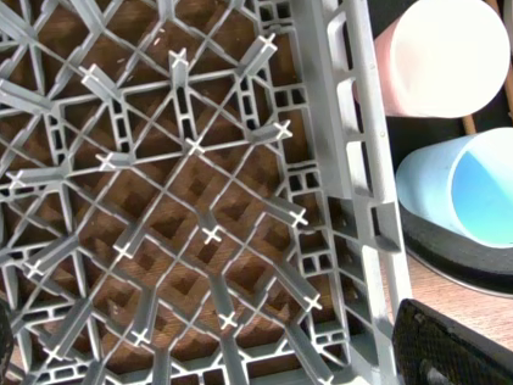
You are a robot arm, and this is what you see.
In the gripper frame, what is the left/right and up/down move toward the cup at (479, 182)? 207 mm to the right / 57 mm down.
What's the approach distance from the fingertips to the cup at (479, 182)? 196 mm.
